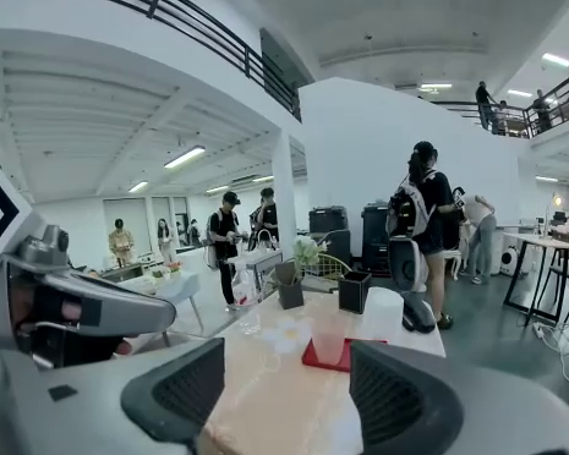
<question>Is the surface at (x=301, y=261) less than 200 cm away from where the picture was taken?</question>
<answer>Yes</answer>
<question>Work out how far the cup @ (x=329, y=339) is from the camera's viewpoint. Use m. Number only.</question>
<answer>0.330</answer>
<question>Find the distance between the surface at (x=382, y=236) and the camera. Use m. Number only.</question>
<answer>2.437</answer>
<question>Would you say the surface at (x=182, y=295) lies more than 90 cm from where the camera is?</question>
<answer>Yes</answer>
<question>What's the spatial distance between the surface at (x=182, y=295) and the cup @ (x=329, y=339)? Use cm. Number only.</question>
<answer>193.6</answer>
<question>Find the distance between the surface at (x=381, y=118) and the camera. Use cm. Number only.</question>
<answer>272.3</answer>
